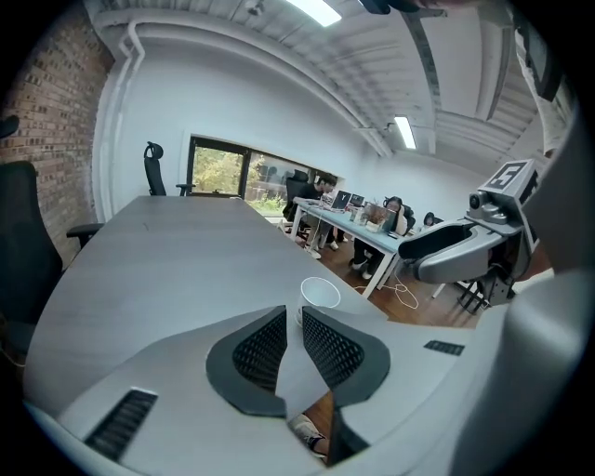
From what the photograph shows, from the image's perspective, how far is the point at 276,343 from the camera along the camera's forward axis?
87mm

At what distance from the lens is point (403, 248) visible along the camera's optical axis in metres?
0.17

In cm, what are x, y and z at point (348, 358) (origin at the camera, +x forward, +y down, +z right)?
(5.9, 6.2, 2.7)

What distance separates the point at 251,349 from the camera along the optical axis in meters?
0.07

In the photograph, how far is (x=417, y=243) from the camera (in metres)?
0.15

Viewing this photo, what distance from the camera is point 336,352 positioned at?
66 millimetres

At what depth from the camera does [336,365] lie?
65mm

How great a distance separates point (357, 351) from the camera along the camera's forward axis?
55 millimetres

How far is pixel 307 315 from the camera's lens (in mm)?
94

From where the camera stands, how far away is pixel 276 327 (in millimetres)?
89
